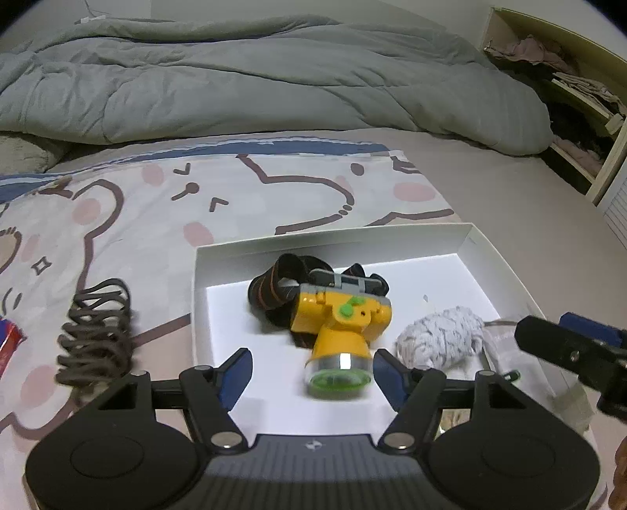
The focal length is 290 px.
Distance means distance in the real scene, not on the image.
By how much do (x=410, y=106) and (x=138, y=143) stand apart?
60.9 centimetres

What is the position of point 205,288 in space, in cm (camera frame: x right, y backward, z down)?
(-9.7, -25.2, 0.2)

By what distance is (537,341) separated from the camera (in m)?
0.105

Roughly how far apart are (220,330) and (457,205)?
0.425 meters

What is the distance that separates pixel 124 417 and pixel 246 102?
0.565 meters

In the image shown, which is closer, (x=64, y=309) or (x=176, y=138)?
(x=64, y=309)

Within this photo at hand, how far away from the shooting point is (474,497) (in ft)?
0.124

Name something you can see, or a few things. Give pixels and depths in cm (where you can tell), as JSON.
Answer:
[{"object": "dark coiled cord", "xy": [98, 330]}, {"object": "yellow headlamp", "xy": [341, 322], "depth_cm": 19.1}, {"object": "shallow white box", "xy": [466, 239], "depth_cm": 32.1}, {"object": "cartoon-bear sheet", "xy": [274, 188], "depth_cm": 35.7}, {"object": "rumpled grey duvet", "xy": [255, 79], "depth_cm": 46.7}]

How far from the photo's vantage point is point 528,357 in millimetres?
227

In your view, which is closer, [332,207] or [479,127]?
[332,207]

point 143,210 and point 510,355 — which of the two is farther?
point 143,210

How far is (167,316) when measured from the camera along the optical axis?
0.234 meters

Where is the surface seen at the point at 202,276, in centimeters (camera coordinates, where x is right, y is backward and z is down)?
(-9.5, -23.9, -0.9)

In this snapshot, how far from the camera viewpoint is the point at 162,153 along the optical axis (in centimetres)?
37.2

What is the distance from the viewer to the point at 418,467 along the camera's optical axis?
0.165 ft

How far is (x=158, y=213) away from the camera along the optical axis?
0.299 meters

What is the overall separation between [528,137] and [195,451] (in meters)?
1.115

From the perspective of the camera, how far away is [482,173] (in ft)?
1.835
